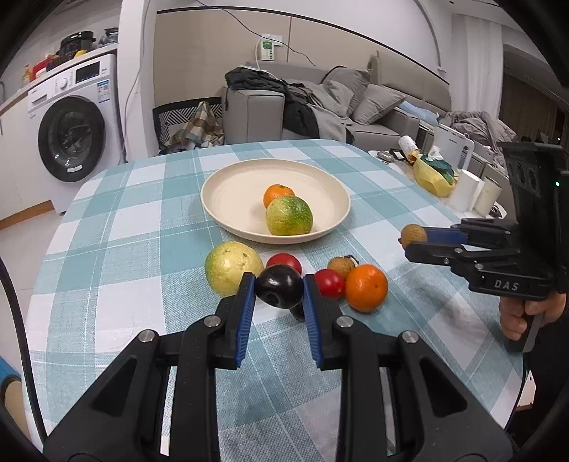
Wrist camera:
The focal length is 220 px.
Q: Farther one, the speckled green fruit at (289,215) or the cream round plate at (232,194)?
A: cream round plate
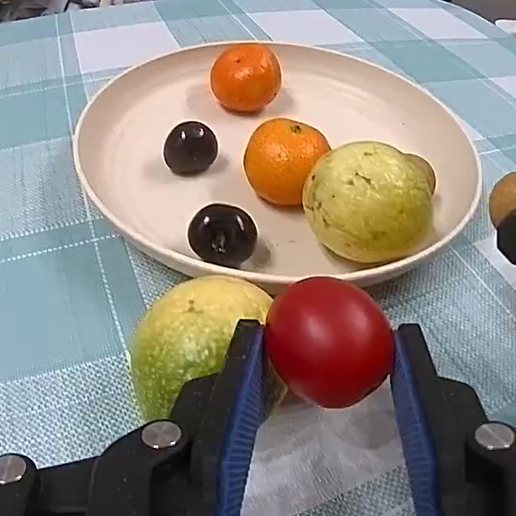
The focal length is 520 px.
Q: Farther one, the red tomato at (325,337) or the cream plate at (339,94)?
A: cream plate
